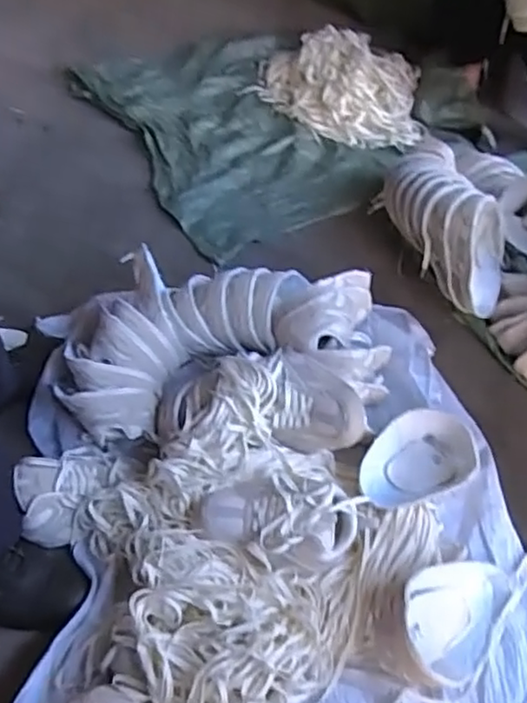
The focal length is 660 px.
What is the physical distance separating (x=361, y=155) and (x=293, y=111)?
0.245 metres

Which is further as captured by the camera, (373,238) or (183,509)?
(373,238)

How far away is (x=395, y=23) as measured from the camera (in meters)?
2.119

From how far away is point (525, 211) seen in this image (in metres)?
1.313

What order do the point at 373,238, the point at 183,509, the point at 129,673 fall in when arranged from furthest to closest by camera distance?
the point at 373,238
the point at 183,509
the point at 129,673

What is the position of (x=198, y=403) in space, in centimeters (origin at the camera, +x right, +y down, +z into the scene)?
(-9.8, 8.2, 101.2)

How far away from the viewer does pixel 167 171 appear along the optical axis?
167.2cm

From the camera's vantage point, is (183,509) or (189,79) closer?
(183,509)

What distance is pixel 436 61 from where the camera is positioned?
178.1cm

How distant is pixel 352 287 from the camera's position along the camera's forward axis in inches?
44.69

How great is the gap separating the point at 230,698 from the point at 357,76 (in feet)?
5.002

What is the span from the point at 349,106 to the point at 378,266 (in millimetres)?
560

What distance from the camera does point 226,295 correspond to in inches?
45.39

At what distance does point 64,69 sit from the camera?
2.028 metres

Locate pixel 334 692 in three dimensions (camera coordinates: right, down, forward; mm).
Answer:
(95, 457, 832)

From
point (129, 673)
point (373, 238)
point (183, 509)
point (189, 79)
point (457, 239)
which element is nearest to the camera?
point (129, 673)

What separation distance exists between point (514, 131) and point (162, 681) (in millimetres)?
1605

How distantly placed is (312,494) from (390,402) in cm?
31.7

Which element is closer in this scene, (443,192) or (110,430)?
(110,430)

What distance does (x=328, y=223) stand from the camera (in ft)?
5.021

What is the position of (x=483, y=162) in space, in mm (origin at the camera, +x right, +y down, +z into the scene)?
(481, -405, 1463)

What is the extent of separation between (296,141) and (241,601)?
4.125 feet

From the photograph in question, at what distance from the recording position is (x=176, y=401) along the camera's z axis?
3.387 feet
